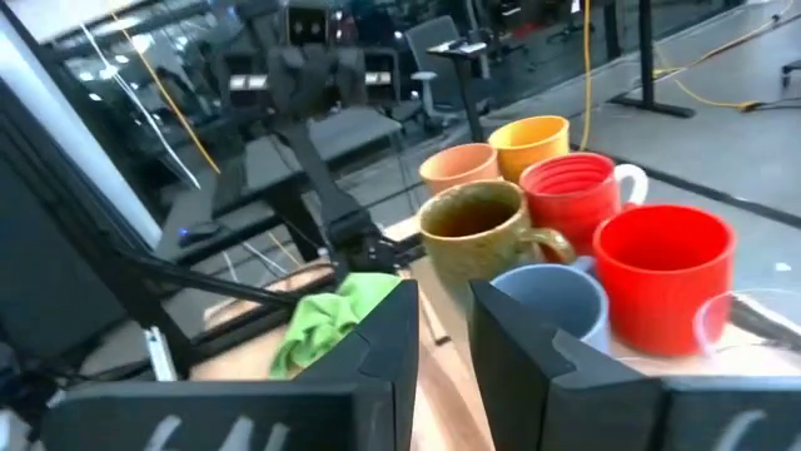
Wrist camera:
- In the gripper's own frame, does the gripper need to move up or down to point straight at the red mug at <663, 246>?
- down
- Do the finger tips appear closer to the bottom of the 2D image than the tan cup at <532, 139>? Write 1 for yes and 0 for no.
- 1
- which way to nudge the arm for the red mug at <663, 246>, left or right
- right
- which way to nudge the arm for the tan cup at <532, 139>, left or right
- right
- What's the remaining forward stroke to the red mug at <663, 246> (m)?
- approximately 0.204 meters
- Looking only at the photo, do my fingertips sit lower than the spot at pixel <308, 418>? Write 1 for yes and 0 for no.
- 0
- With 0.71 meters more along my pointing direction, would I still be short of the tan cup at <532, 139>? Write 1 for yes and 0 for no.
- 0
